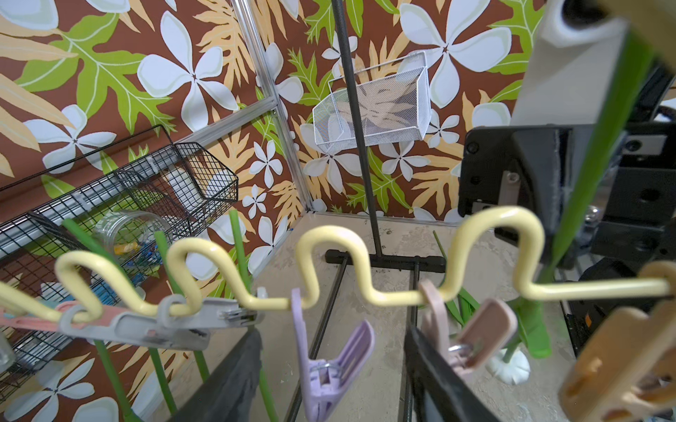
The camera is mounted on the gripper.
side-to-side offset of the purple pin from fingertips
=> Probably 0.002 m to the left.
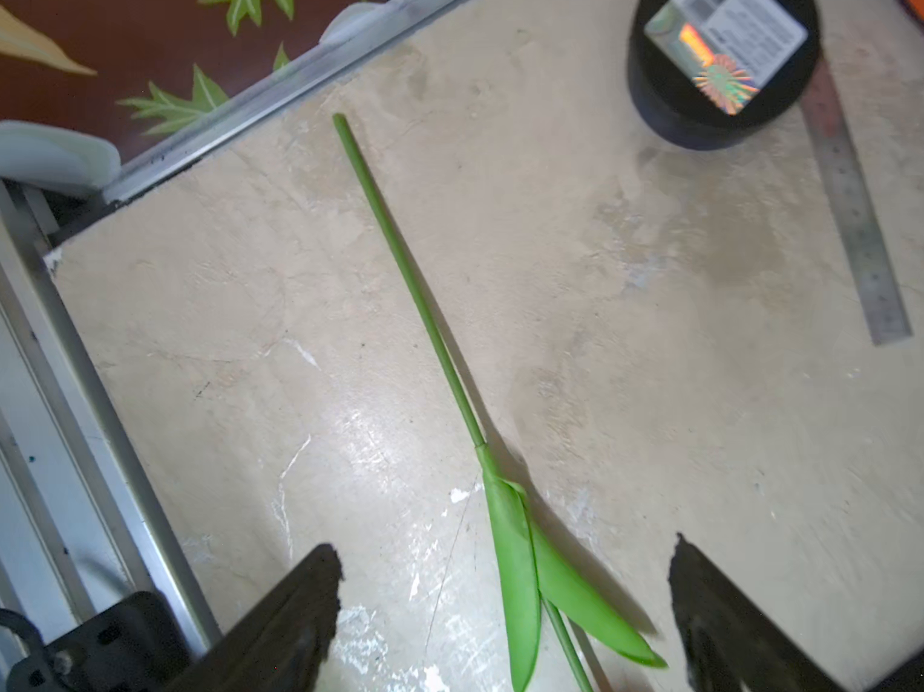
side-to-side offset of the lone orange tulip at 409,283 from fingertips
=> Probably 0.047 m to the left.
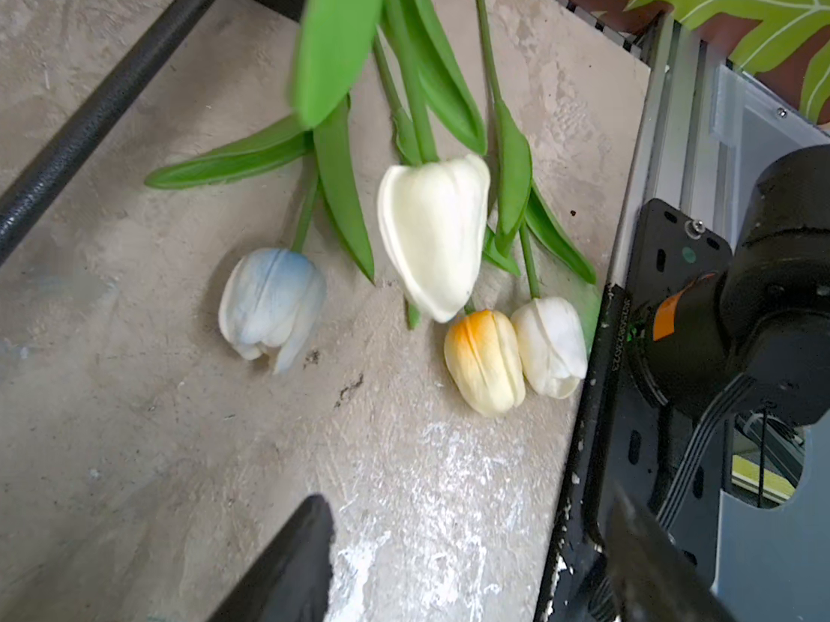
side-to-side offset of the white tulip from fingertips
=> Probably 0.012 m to the left.
